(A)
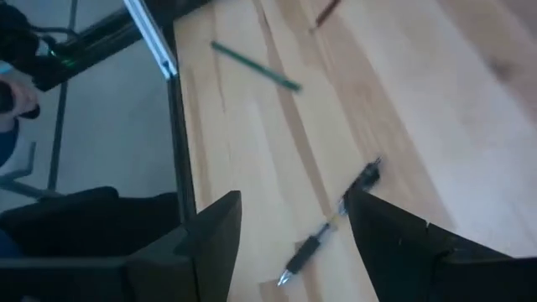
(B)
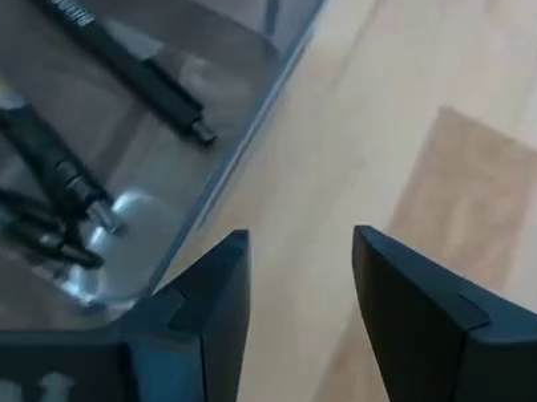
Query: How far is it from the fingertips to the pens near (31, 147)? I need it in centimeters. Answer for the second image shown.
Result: ~10.2 cm
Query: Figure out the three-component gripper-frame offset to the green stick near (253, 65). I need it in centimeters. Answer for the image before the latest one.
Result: 3.1 cm to the left; 3.7 cm up; 26.9 cm forward
